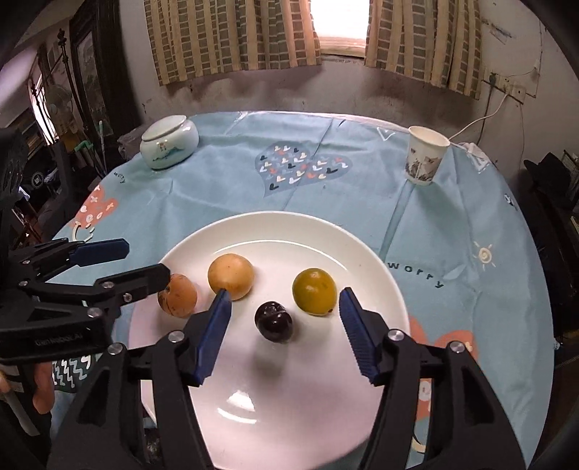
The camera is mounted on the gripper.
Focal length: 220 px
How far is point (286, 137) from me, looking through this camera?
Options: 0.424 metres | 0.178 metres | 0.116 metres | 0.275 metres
0.424 metres
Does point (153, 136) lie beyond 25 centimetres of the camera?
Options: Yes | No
Yes
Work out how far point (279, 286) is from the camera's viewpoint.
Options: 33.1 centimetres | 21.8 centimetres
21.8 centimetres
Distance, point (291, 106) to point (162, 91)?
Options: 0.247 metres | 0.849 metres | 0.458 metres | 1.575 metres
0.849 metres
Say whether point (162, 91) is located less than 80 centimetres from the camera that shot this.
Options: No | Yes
No
